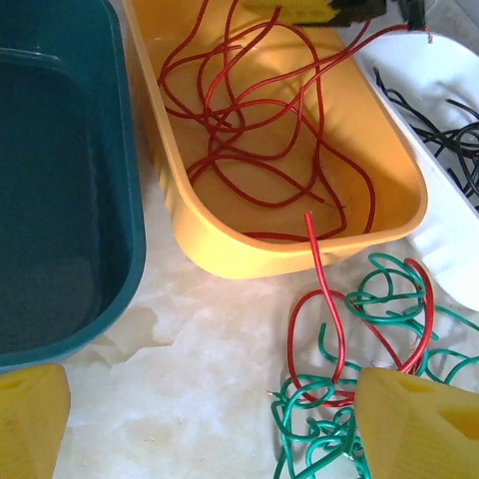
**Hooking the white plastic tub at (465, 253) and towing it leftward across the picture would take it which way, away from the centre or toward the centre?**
Toward the centre.

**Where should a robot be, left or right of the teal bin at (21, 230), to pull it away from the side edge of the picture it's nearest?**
Right.

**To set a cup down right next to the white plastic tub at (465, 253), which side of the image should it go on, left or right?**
Right.

